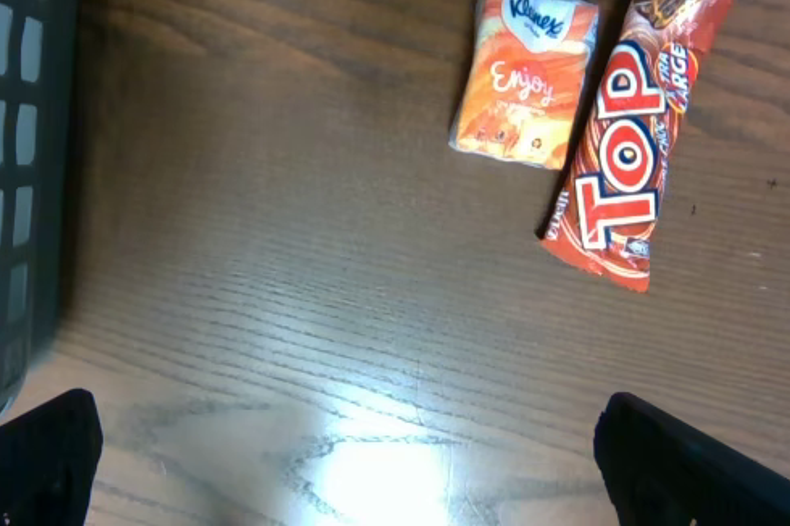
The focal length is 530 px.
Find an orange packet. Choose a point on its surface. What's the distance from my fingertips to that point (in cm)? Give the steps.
Where the fingertips would meet: pixel (339, 421), depth ≈ 9.5 cm
Orange packet: pixel (536, 23), depth ≈ 22.4 cm
Forward = object depth - fingertip depth = 22.4 - 9.5 = 12.9 cm
Right of the fingertips ≈ 8.3 cm
Down from the fingertips ≈ -12.5 cm
Distance = sqrt(forward^2 + right^2 + down^2) = sqrt(12.9^2 + 8.3^2 + (-12.5)^2) = 19.8 cm
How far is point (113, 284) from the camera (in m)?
0.290
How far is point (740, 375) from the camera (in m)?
0.268
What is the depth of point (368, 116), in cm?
26.6
